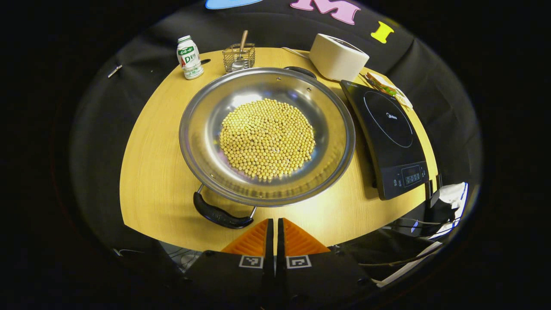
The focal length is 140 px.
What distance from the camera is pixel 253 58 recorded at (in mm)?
324

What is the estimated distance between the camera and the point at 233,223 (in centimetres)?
16.8

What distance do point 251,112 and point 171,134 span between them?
18.9cm

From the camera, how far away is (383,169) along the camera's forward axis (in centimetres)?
20.4

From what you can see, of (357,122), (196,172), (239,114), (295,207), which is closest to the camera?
(196,172)

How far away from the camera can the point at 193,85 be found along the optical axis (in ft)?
1.008

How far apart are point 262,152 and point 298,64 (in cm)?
44.9

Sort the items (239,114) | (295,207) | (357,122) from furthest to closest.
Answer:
(357,122) > (239,114) > (295,207)

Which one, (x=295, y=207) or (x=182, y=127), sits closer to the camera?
(x=182, y=127)

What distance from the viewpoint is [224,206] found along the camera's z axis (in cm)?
20.4

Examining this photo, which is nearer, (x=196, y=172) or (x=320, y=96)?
(x=196, y=172)

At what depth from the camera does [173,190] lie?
20.1 centimetres

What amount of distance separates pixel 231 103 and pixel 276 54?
0.431m

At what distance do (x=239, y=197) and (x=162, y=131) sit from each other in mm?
271

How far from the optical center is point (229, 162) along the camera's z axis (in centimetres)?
21.7

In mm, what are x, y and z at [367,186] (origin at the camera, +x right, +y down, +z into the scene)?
(203, 69, 245)

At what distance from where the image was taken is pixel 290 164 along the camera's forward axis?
0.746ft

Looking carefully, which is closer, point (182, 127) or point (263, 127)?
point (182, 127)

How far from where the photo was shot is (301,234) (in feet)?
0.329

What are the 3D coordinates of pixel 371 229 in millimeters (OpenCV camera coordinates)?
(216, 181, 210)

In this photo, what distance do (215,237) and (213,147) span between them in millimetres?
177

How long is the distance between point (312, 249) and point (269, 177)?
14.9cm

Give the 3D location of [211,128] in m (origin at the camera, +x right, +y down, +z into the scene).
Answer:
(-0.113, -0.060, 0.224)
